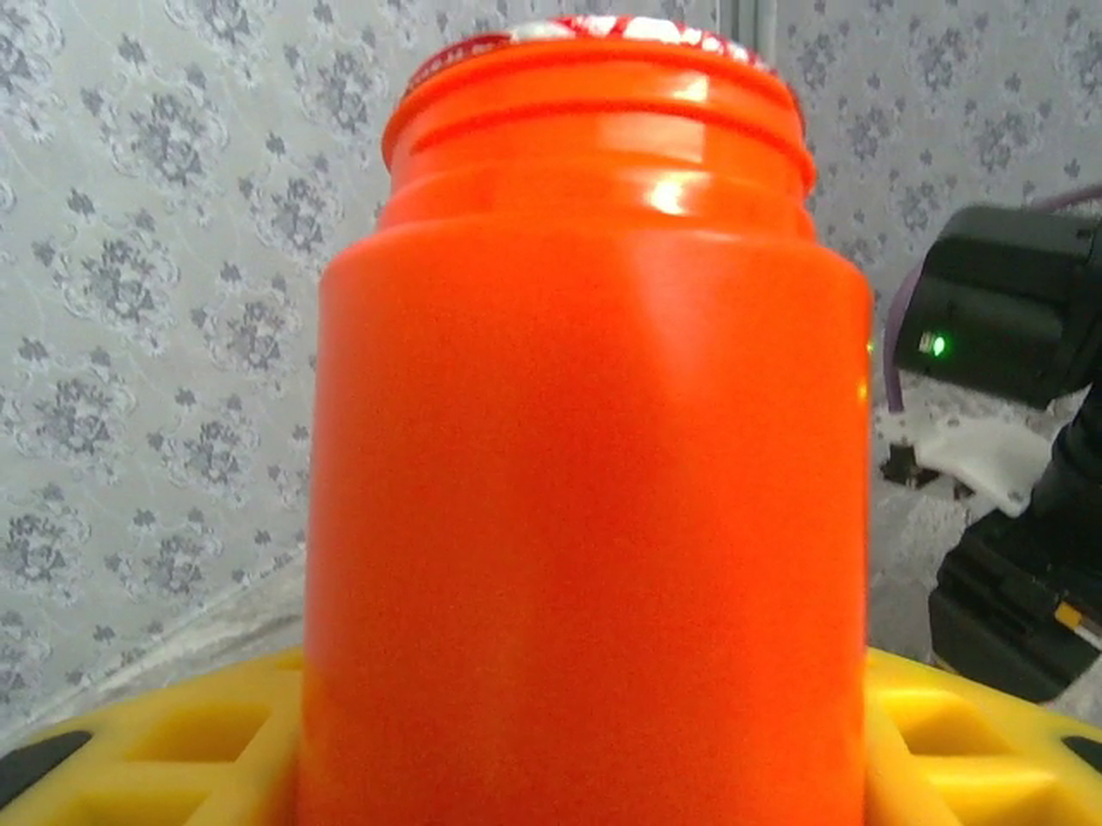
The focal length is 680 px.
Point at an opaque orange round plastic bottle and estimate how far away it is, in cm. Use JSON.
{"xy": [588, 575], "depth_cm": 4.8}
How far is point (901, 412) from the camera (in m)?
0.346
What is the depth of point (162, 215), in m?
0.401
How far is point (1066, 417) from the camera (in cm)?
51.4
